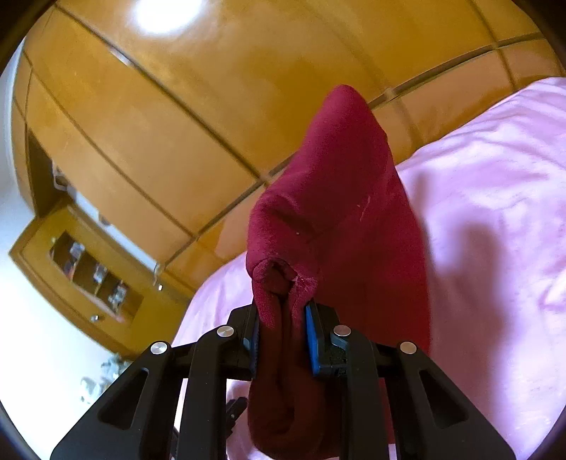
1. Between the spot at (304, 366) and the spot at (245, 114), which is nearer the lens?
the spot at (304, 366)
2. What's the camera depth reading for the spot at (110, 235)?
approximately 182.4 centimeters
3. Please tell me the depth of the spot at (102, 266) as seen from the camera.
approximately 227.8 centimeters
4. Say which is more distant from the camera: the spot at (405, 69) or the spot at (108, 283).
the spot at (108, 283)
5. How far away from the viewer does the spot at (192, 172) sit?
approximately 57.1 centimeters
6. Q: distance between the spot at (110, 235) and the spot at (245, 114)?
approximately 226.7 centimeters
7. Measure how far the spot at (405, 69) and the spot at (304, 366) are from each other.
approximately 51.6 centimeters
